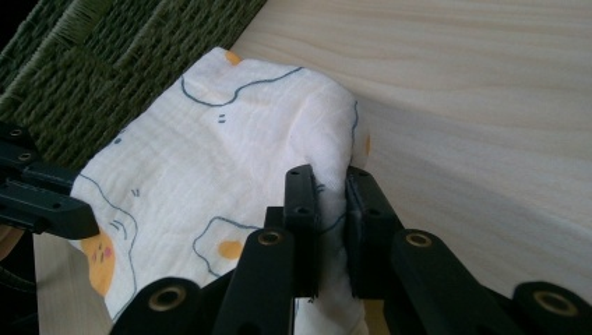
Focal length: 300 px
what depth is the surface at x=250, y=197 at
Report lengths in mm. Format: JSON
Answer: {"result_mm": 100}
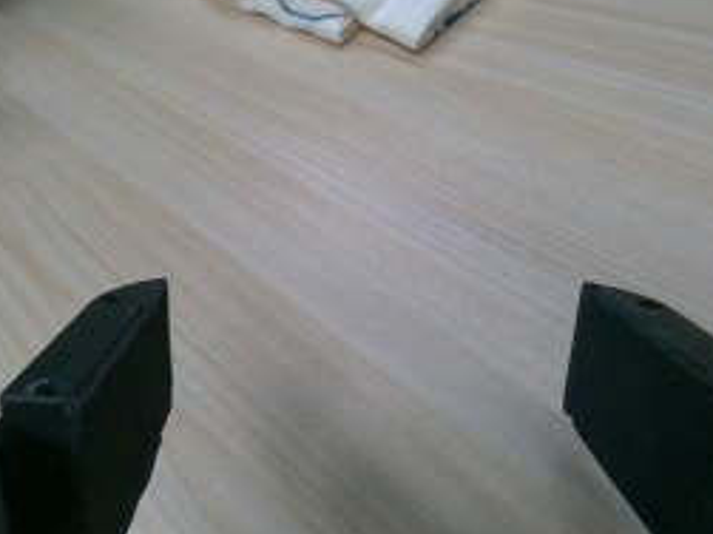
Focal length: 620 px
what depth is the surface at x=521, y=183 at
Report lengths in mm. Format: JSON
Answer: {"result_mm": 151}
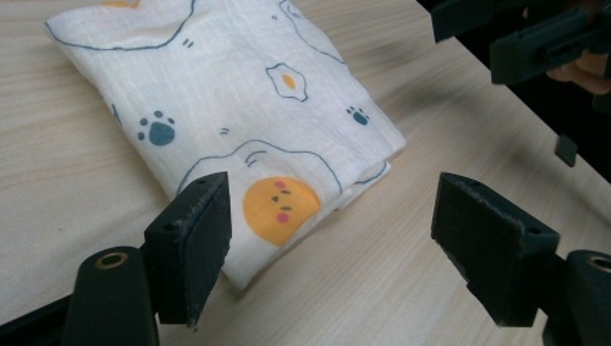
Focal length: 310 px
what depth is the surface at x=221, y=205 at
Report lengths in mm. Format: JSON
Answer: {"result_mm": 87}
